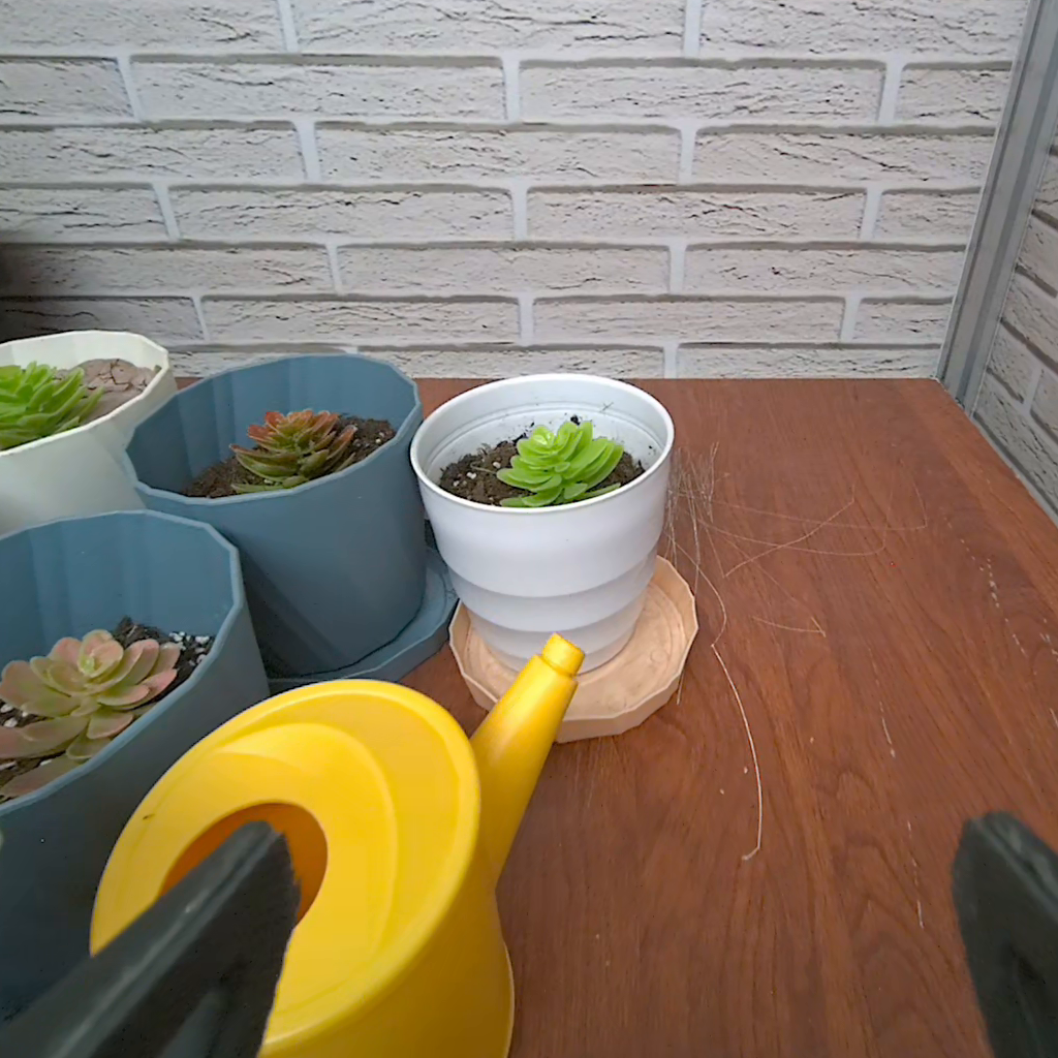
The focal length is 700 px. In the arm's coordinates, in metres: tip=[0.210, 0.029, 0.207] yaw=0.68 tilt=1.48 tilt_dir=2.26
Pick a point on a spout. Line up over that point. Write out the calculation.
Spout: at (515, 735)
Spot straight below the gripper: below the image
Offset right in the image ≈ -0.039 m
Offset up in the image ≈ 0.090 m
Image right, in the arm's axes = (cos(yaw), sin(yaw)) = (cos(0.68), sin(0.68)) = (0.778, 0.629)
Image up, in the arm's axes = (-sin(yaw), cos(yaw)) = (-0.629, 0.778)
Move = offset right × image right + offset up × image up = -0.039 × (0.778, 0.629) + 0.090 × (-0.629, 0.778) = (-0.087, 0.045) m
New position = tip + move = (0.210, 0.029) + (-0.087, 0.045) = (0.123, 0.074) m
Length of the move = √((-0.087)² + 0.045²) = 0.098 m
Lined up before moving (within 0.02 m)? 0.098 ≥ 0.02, so no
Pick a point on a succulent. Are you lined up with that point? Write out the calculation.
Succulent: at (95, 683)
Spot straight below the gripper: below the image
Offset right in the image ≈ -0.197 m
Offset up in the image ≈ 0.119 m
Image right, in the arm's axes = (cos(yaw), sin(yaw)) = (cos(0.68), sin(0.68)) = (0.778, 0.629)
Image up, in the arm's axes = (-sin(yaw), cos(yaw)) = (-0.629, 0.778)
Move = offset right × image right + offset up × image up = -0.197 × (0.778, 0.629) + 0.119 × (-0.629, 0.778) = (-0.228, -0.031) m
New position = tip + move = (0.210, 0.029) + (-0.228, -0.031) = (-0.018, -0.002) m
Length of the move = √((-0.228)² + (-0.031)²) = 0.230 m
Lined up (within 0.02 m)? 0.230 ≥ 0.02, so no
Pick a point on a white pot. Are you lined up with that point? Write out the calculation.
White pot: at (550, 570)
Spot straight below the gripper: below the image
Offset right in the image ≈ -0.040 m
Offset up in the image ≈ 0.186 m
Image right, in the arm's axes = (cos(yaw), sin(yaw)) = (cos(0.68), sin(0.68)) = (0.778, 0.629)
Image up, in the arm's axes = (-sin(yaw), cos(yaw)) = (-0.629, 0.778)
Move = offset right × image right + offset up × image up = -0.040 × (0.778, 0.629) + 0.186 × (-0.629, 0.778) = (-0.148, 0.120) m
New position = tip + move = (0.210, 0.029) + (-0.148, 0.120) = (0.062, 0.149) m
Length of the move = √((-0.148)² + 0.120²) = 0.191 m
Lined up (within 0.02 m)? 0.191 ≥ 0.02, so no
